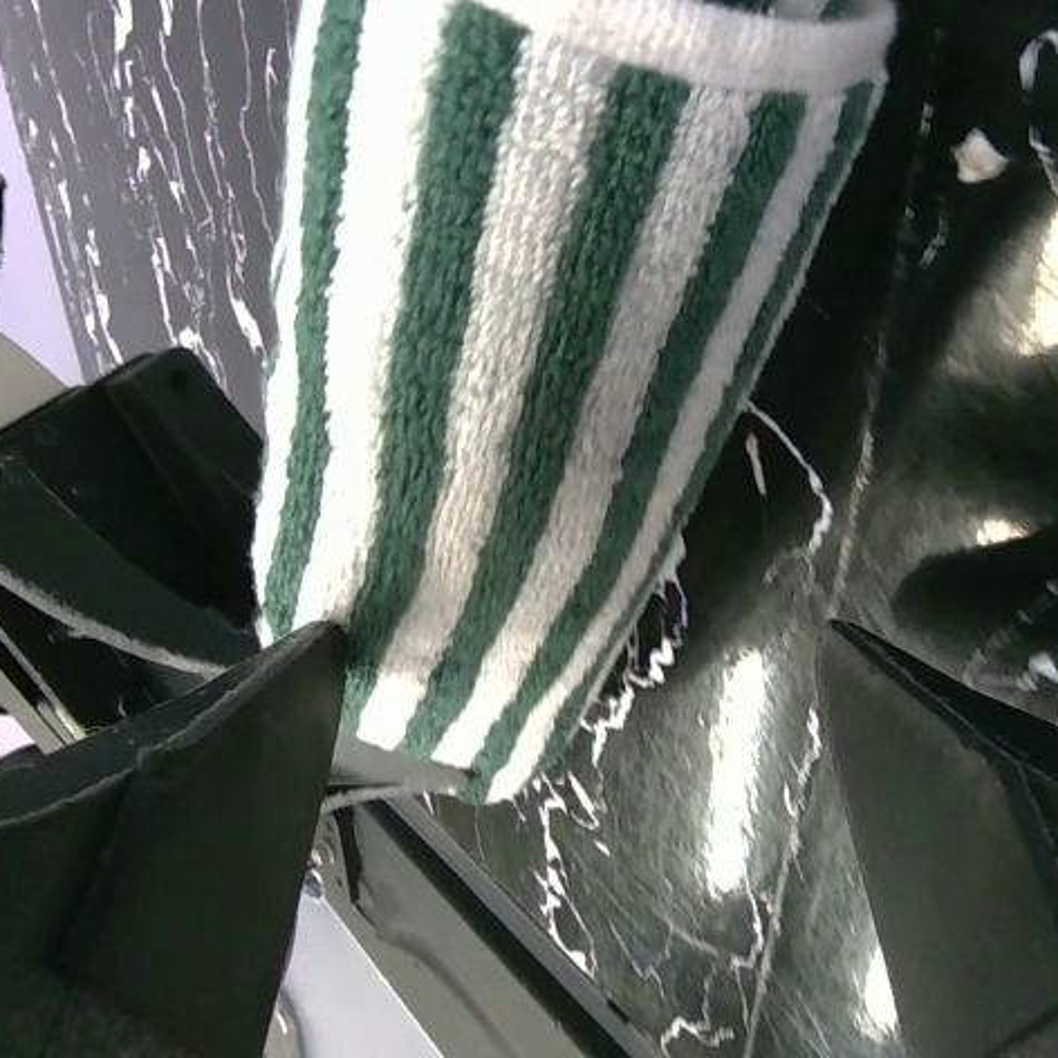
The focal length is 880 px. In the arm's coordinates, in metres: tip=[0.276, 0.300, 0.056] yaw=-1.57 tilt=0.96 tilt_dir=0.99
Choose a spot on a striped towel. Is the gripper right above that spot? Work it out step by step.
Striped towel: pixel (559, 196)
Where the gripper would land: (585, 640)
Error right in the picture ≈ 0.019 m (as if seen from straight overhead; perspective puts the point's pixel left of the landing spot)
Error up in the picture ≈ 0.072 m
Picture right, in the arm's axes = (cos(yaw), sin(yaw)) = (cos(-1.57), sin(-1.57)) = (0.001, -1.000)
Picture up, in the arm's axes = (-sin(yaw), cos(yaw)) = (1.000, 0.001)
Move = error right * picture right + error up * picture up = 0.019 * (0.001, -1.000) + 0.072 * (1.000, 0.001) = (0.072, -0.019) m
New position = tip + move = (0.276, 0.300) + (0.072, -0.019) = (0.348, 0.281) m
Length of the move = sqrt(0.072^2 + (-0.019)^2) = 0.074 m
Lined up (within 0.02 m)? 0.074 >= 0.02, so no
